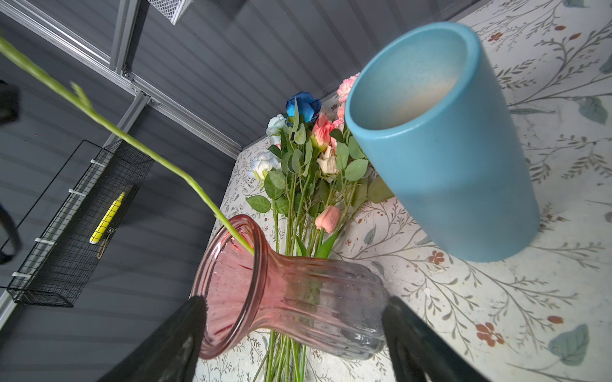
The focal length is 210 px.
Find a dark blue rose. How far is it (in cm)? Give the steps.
Pixel: (309, 105)
Edge pixels: (288, 100), (319, 111)
Span in the image = √((319 - 288)² + (111 - 100)²) = 33 px
Real span ≈ 6.1 cm
Depth = focal length × real span / span in the image = 210 × 6.1 / 33 = 38.8 cm
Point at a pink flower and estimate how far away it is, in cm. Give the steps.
Pixel: (326, 222)
Edge pixels: (323, 228), (333, 205)
Span in the image = √((333 - 323)² + (228 - 205)²) = 25 px
Real span ≈ 3.9 cm
Depth = focal length × real span / span in the image = 210 × 3.9 / 25 = 32.8 cm
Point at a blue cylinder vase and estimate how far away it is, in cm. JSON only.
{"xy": [430, 123], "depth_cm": 10.1}
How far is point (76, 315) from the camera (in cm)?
56.8
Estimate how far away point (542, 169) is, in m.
0.22
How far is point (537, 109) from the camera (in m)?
0.25
